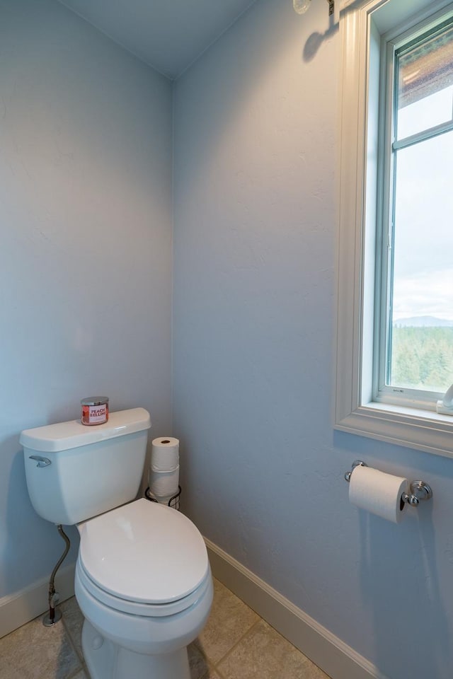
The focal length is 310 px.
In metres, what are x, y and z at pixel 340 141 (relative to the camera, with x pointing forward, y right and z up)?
(0.94, 0.34, 0.60)

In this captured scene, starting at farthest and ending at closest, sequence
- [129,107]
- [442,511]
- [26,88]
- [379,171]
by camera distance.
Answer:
[129,107] > [26,88] > [379,171] > [442,511]

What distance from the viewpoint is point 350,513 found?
3.16 ft

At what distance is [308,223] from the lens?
1.04m

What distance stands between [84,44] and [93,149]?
41 centimetres

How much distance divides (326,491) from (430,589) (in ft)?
1.07

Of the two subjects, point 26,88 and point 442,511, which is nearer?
point 442,511

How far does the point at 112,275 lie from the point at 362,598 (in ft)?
4.87

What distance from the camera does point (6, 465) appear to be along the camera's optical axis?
3.78 ft

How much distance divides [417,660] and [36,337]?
5.13 feet

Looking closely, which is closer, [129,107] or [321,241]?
[321,241]

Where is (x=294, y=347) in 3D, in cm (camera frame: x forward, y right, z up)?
(110, 24, -3)

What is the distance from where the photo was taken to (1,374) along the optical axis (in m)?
1.13

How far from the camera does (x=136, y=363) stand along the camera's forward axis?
59.4 inches

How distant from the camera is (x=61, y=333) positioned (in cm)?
127

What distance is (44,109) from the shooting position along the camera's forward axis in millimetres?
1197

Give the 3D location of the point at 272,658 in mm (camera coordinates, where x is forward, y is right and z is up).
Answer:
(1074, 159, -1093)

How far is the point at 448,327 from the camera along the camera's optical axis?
0.86m

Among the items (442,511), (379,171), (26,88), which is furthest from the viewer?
(26,88)

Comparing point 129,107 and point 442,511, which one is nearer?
point 442,511

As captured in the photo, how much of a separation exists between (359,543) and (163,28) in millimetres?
2040

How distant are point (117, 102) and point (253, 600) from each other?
2179 millimetres

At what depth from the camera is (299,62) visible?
1.05 m
